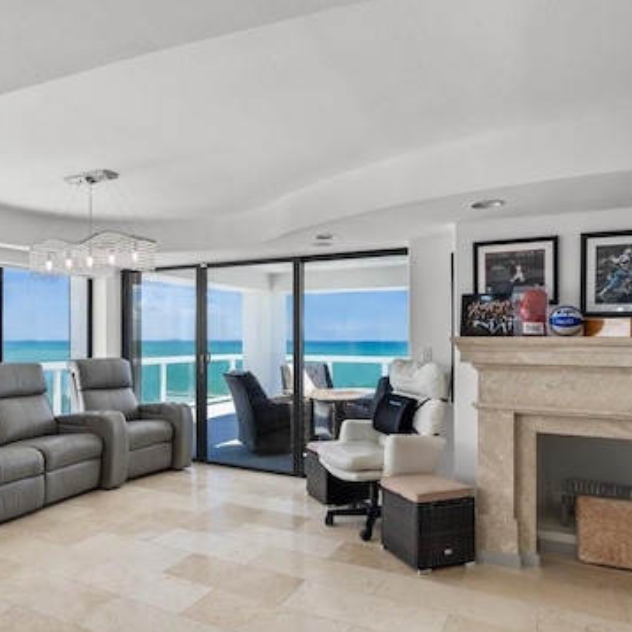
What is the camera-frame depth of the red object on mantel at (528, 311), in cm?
330.3
